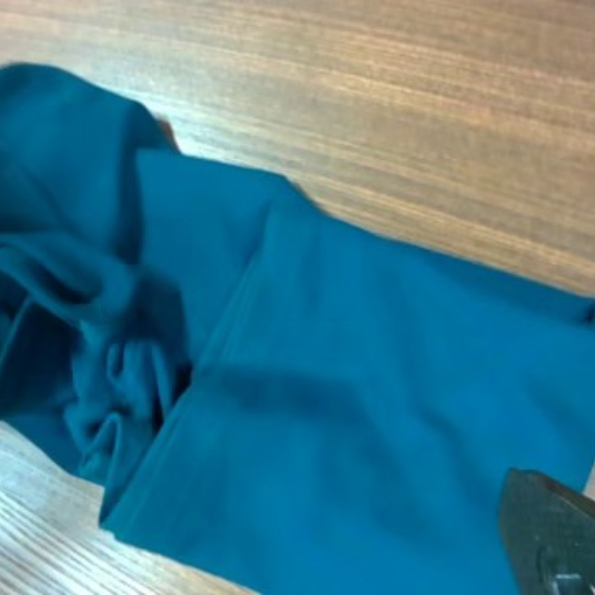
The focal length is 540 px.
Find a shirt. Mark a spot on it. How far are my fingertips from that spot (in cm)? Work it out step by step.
Where the fingertips would meet: at (251, 493), depth ≈ 9.5 cm
Shirt: at (357, 380), depth ≈ 28.4 cm
Forward = object depth - fingertip depth = 28.4 - 9.5 = 18.9 cm
Right of the fingertips ≈ 5.6 cm
Down from the fingertips ≈ 1.0 cm
Straight-line distance = √(forward² + right² + down²) = √(18.9² + 5.6² + 1.0²) = 19.7 cm
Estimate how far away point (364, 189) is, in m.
0.317
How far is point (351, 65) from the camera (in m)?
0.327
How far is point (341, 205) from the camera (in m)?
0.320
